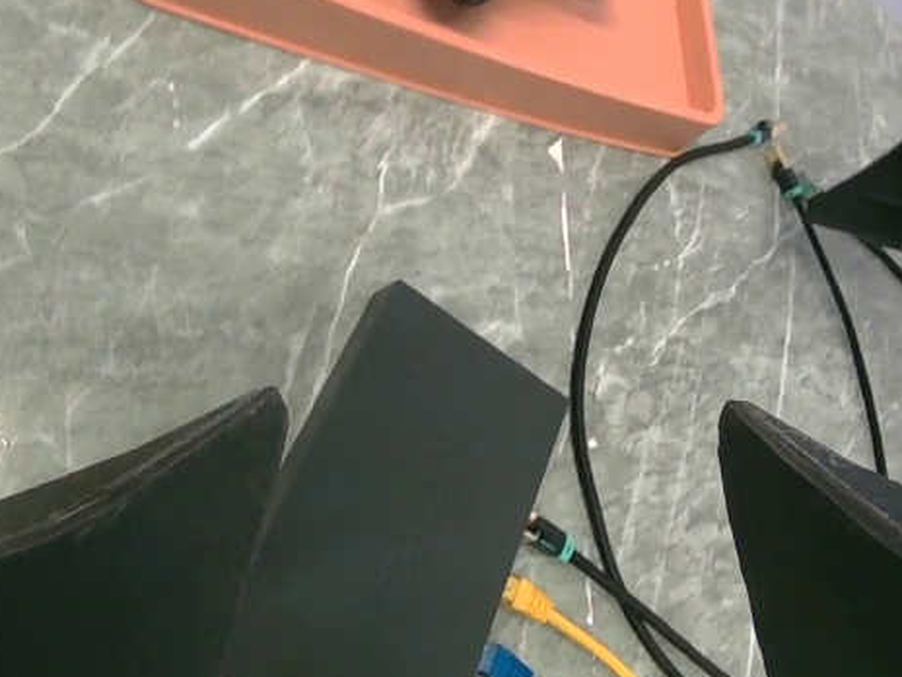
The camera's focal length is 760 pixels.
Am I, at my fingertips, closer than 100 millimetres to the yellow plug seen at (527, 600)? Nope.
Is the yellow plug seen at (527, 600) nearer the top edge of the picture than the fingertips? Nope.
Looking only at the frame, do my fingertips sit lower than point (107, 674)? Nope.
